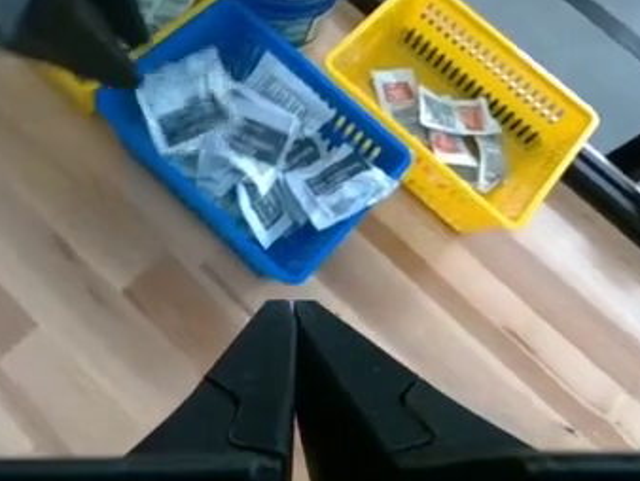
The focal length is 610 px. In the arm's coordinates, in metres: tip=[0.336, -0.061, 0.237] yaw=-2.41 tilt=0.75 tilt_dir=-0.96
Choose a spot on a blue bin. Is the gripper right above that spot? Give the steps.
Blue bin: pixel (226, 29)
Where the gripper would land: (209, 420)
Error right in the picture ≈ 0.003 m
Error up in the picture ≈ 0.232 m
Picture right, in the arm's axes = (cos(yaw), sin(yaw)) = (cos(-2.41), sin(-2.41)) = (-0.744, -0.668)
Picture up, in the arm's axes = (-sin(yaw), cos(yaw)) = (0.668, -0.744)
Move = error right × picture right + error up × picture up = 0.003 × (-0.744, -0.668) + 0.232 × (0.668, -0.744) = (0.153, -0.175) m
New position = tip + move = (0.336, -0.061) + (0.153, -0.175) = (0.489, -0.236) m
Distance to move = √(0.153² + (-0.175)²) = 0.232 m
Lined up (within 0.02 m)? 0.232 ≥ 0.02, so no
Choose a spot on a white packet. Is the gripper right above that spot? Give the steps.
White packet: pixel (277, 84)
Where the gripper would land: (209, 420)
Error right in the picture ≈ 0.035 m
Error up in the picture ≈ 0.194 m
Picture right, in the arm's axes = (cos(yaw), sin(yaw)) = (cos(-2.41), sin(-2.41)) = (-0.744, -0.668)
Picture up, in the arm's axes = (-sin(yaw), cos(yaw)) = (0.668, -0.744)
Move = error right × picture right + error up × picture up = 0.035 × (-0.744, -0.668) + 0.194 × (0.668, -0.744) = (0.104, -0.168) m
New position = tip + move = (0.336, -0.061) + (0.104, -0.168) = (0.440, -0.229) m
Distance to move = √(0.104² + (-0.168)²) = 0.198 m
Lined up (within 0.02 m)? 0.198 ≥ 0.02, so no
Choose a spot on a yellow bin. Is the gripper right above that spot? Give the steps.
Yellow bin: pixel (425, 35)
Where the gripper would land: (209, 420)
Error right in the picture ≈ 0.145 m
Error up in the picture ≈ 0.259 m
Picture right, in the arm's axes = (cos(yaw), sin(yaw)) = (cos(-2.41), sin(-2.41)) = (-0.744, -0.668)
Picture up, in the arm's axes = (-sin(yaw), cos(yaw)) = (0.668, -0.744)
Move = error right × picture right + error up × picture up = 0.145 × (-0.744, -0.668) + 0.259 × (0.668, -0.744) = (0.065, -0.290) m
New position = tip + move = (0.336, -0.061) + (0.065, -0.290) = (0.401, -0.351) m
Distance to move = √(0.065² + (-0.290)²) = 0.297 m
Lined up (within 0.02 m)? 0.297 ≥ 0.02, so no
